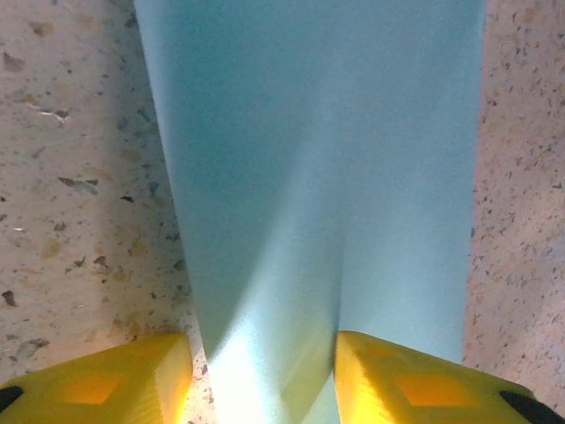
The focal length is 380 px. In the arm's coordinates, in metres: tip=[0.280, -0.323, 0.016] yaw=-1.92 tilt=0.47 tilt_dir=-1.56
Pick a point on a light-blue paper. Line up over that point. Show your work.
Light-blue paper: pixel (316, 99)
Going straight down, the gripper lands at: (251, 342)
Error right in the image ≈ 0.016 m
Error up in the image ≈ 0.058 m
Image right, in the arm's axes = (cos(yaw), sin(yaw)) = (cos(-1.92), sin(-1.92)) = (-0.342, -0.940)
Image up, in the arm's axes = (-sin(yaw), cos(yaw)) = (0.940, -0.342)
Move = error right × image right + error up × image up = 0.016 × (-0.342, -0.940) + 0.058 × (0.940, -0.342) = (0.049, -0.035) m
New position = tip + move = (0.280, -0.323) + (0.049, -0.035) = (0.329, -0.358) m
Distance to move = √(0.049² + (-0.035)²) = 0.060 m
Lined up before the move (within 0.02 m)? 0.060 ≥ 0.02, so no
